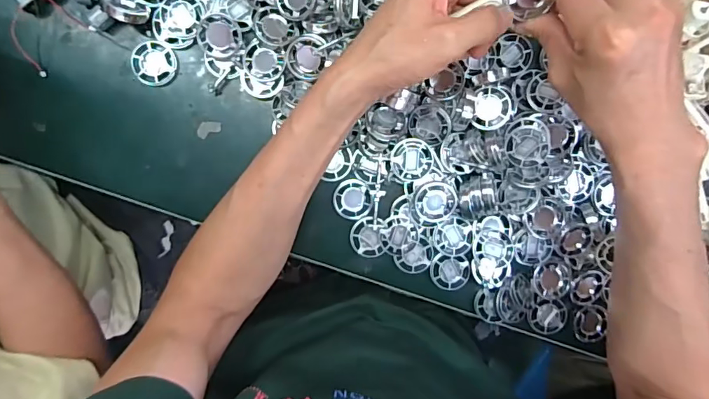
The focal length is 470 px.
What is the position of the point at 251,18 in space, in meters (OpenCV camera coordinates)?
(-0.095, -0.168, 0.437)

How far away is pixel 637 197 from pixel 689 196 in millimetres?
40

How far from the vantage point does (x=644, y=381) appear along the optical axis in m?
0.393

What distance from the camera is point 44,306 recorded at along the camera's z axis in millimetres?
401

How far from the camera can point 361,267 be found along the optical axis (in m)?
0.476

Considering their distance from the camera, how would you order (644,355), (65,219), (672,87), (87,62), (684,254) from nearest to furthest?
(672,87)
(684,254)
(644,355)
(87,62)
(65,219)

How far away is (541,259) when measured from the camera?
0.466 metres

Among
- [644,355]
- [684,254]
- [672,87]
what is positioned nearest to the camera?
[672,87]

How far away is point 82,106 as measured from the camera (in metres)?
0.452

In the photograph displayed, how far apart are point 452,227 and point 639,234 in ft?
0.527

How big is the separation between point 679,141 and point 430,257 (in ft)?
0.765

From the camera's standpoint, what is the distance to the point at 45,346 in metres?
0.397

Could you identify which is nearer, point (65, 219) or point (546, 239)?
point (546, 239)

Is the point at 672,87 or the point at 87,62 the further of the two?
the point at 87,62

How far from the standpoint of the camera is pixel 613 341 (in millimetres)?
416

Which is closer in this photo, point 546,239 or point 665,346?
point 665,346

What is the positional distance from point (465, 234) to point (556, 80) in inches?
6.93

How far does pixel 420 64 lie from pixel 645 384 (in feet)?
1.068

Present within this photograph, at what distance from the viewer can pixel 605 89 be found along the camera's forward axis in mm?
301

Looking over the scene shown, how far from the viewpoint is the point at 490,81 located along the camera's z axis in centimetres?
43.8

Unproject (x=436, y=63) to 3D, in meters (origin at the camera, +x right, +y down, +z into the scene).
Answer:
(0.056, -0.092, 0.319)

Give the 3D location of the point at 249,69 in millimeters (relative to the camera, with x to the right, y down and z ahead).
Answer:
(-99, -122, 442)

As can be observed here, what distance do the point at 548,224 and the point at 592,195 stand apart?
0.180ft
